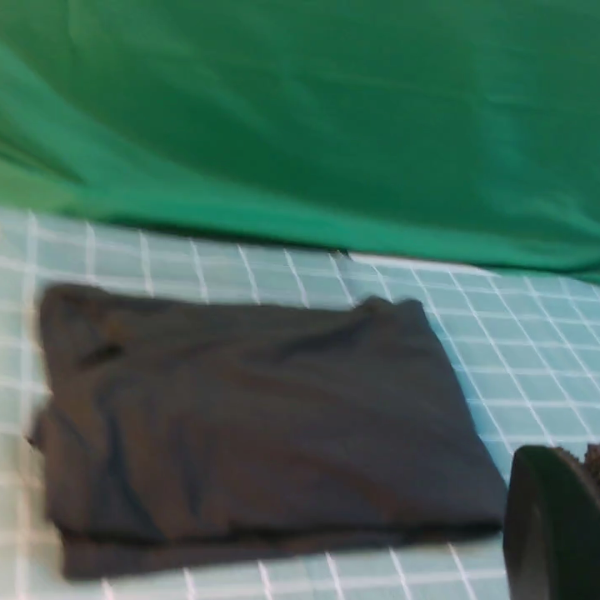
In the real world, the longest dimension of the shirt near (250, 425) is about 0.33 m.
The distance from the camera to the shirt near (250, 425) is 0.51 m.
